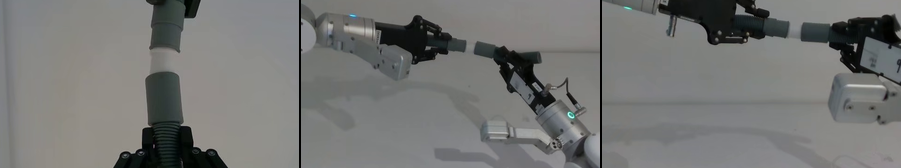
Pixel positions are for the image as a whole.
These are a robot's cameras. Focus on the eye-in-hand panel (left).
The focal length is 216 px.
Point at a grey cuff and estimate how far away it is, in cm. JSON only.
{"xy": [164, 97], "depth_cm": 16.5}
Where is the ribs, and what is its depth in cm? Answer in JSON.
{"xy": [167, 153], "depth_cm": 15.8}
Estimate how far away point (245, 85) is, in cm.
48.0
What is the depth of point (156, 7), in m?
0.169
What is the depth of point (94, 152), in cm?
48.4
